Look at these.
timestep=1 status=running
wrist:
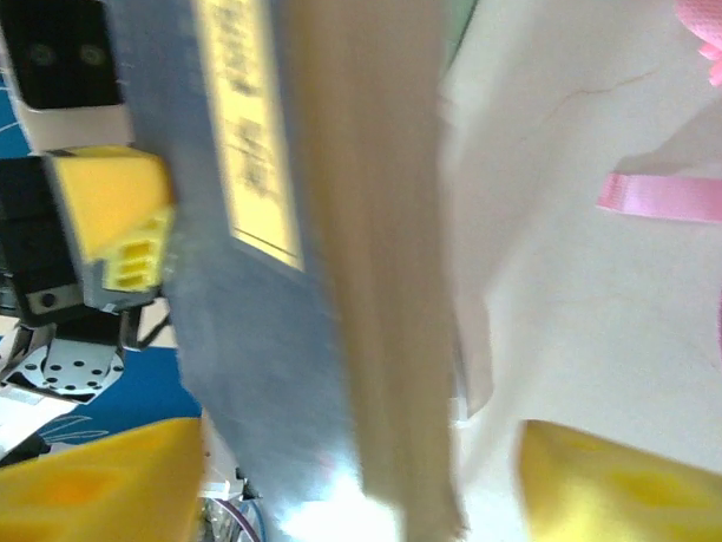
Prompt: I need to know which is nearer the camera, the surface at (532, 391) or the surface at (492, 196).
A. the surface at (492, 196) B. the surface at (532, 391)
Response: B. the surface at (532, 391)

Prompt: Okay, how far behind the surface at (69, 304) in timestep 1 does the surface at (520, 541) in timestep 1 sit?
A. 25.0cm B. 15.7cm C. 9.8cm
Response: B. 15.7cm

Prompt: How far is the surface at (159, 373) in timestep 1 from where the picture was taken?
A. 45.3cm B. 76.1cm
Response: B. 76.1cm

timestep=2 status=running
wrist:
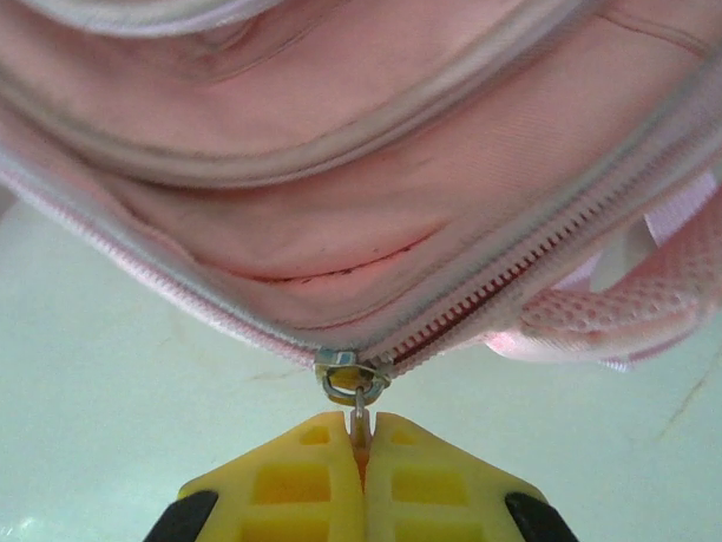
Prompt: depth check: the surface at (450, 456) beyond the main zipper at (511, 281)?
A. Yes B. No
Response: B. No

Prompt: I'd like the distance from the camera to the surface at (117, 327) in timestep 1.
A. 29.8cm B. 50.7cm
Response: A. 29.8cm

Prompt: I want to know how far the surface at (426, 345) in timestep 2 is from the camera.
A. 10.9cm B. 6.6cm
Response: A. 10.9cm

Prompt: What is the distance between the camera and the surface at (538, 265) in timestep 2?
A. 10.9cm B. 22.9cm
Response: A. 10.9cm

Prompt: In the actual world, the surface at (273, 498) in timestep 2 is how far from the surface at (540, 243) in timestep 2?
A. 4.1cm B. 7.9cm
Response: B. 7.9cm

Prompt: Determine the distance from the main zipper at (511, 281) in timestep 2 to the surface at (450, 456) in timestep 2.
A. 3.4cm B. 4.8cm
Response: B. 4.8cm

